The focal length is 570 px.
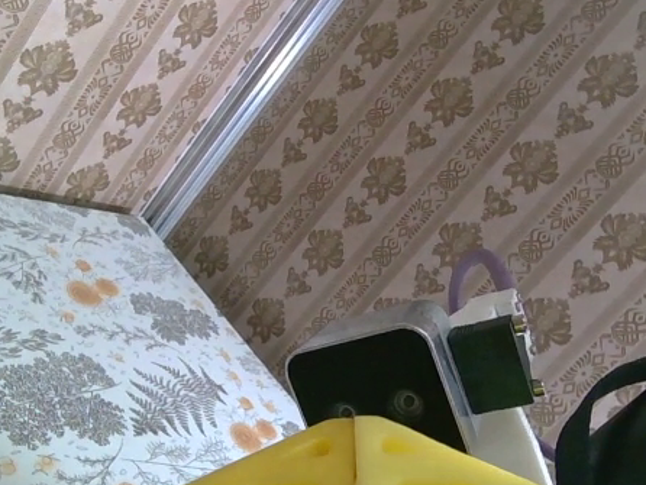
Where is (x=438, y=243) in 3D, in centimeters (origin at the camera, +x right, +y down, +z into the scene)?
(15.2, 0.2, 73.9)

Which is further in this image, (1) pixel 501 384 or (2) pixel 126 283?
(2) pixel 126 283

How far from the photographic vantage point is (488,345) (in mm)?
145

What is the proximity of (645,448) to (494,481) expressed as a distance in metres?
0.156

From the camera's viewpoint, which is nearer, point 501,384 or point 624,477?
point 501,384

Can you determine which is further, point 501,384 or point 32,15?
point 32,15

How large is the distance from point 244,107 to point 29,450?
1.895ft

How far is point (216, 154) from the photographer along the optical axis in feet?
2.952

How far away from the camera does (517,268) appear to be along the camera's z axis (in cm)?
69.0

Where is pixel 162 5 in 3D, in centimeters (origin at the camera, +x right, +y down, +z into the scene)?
(-19.5, -29.0, 69.2)

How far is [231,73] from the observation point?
0.847 m

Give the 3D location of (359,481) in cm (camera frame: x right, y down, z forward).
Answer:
(0.5, 3.0, 7.0)

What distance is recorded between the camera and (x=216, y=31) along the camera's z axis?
0.775 meters

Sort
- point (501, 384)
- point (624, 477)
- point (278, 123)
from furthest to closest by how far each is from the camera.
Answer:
point (278, 123)
point (624, 477)
point (501, 384)

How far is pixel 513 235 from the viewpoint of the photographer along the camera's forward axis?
2.286 feet

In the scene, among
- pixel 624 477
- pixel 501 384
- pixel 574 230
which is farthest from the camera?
pixel 574 230

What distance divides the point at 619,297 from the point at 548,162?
0.181 metres

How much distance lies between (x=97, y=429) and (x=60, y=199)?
16.19 inches

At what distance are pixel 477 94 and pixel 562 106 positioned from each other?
0.358 ft

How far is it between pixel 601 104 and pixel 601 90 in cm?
1.8

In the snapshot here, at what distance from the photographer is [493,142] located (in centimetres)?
71.8

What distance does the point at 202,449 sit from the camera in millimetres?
558

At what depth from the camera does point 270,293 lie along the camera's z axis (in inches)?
33.38
